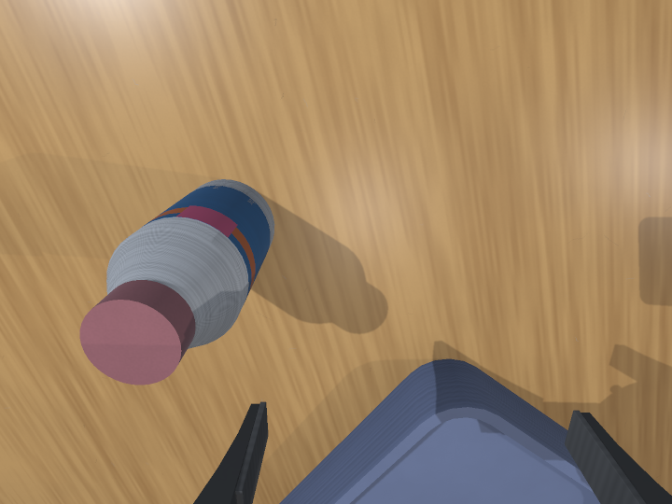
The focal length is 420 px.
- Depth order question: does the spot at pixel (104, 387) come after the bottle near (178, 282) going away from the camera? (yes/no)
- Yes
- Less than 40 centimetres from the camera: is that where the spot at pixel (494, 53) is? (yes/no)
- Yes
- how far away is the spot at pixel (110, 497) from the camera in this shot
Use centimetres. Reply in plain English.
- The spot at pixel (110, 497) lies at roughly 31 centimetres from the camera.
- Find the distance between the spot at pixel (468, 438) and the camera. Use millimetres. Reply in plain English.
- In this image, the depth of the spot at pixel (468, 438) is roughly 280 millimetres.
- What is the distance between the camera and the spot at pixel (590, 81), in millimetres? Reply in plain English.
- The spot at pixel (590, 81) sits 200 millimetres from the camera.
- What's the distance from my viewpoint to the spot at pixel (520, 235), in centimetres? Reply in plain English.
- The camera is separated from the spot at pixel (520, 235) by 23 centimetres.
